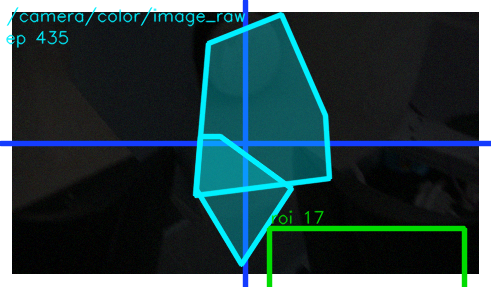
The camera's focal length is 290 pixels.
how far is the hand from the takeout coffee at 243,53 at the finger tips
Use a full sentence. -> The gap between the jaw tips and the takeout coffee at 243,53 is about 0.170 m.
